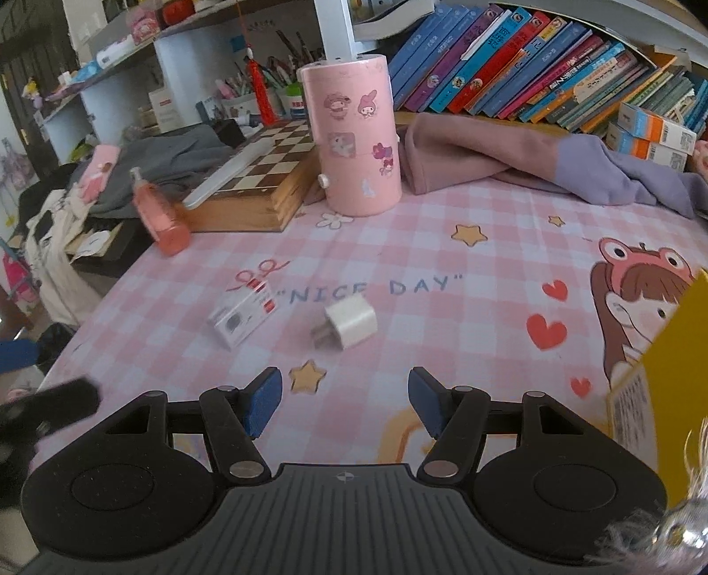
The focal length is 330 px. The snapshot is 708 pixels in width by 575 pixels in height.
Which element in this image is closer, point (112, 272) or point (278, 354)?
point (278, 354)

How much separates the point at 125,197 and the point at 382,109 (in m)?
0.401

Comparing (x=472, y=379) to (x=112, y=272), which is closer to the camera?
(x=472, y=379)

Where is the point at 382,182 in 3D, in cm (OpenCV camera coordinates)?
(4.0, -11.3, 31.9)

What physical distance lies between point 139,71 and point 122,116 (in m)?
0.165

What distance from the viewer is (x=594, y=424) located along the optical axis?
0.153 meters

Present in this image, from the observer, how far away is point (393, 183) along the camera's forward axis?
328 millimetres

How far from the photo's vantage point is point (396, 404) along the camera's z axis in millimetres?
196

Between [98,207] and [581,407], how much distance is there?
0.703 metres

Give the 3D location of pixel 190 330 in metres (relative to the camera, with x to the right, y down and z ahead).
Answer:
(-0.133, 0.032, 0.267)

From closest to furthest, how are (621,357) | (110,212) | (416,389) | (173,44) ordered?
(416,389) → (621,357) → (110,212) → (173,44)

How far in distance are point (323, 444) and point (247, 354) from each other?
0.307 feet

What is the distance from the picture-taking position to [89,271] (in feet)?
1.419

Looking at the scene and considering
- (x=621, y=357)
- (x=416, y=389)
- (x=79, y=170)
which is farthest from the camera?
(x=79, y=170)

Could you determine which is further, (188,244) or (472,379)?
(188,244)

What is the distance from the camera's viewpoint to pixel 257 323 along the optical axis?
0.256 meters

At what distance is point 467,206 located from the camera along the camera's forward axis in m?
0.329

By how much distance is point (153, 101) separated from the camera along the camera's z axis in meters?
0.620

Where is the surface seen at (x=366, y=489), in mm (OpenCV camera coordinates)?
(4, 35, 52)

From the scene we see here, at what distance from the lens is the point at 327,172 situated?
0.323 metres

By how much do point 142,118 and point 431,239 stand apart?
950mm

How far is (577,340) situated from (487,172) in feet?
0.777

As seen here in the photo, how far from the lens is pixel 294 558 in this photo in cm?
3.6
